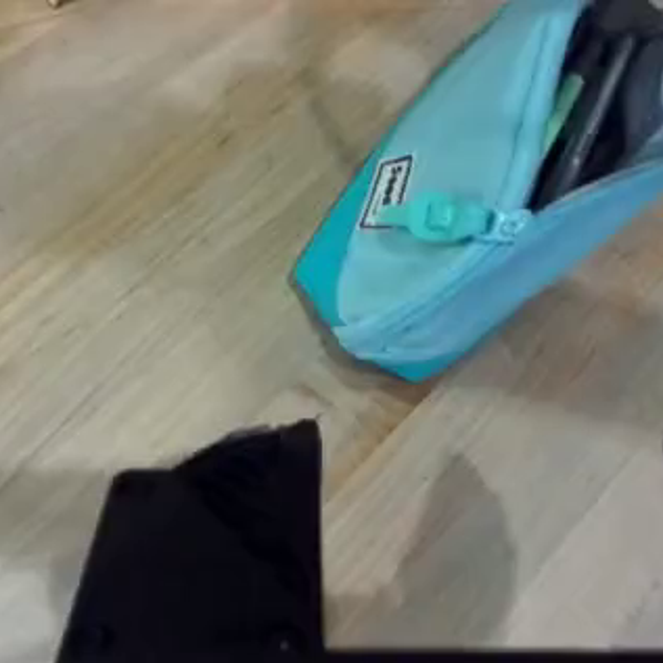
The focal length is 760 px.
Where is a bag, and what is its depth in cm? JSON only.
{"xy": [429, 254], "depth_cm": 27.6}
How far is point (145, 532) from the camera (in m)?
0.120
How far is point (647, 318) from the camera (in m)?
0.384
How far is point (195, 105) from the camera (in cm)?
33.9
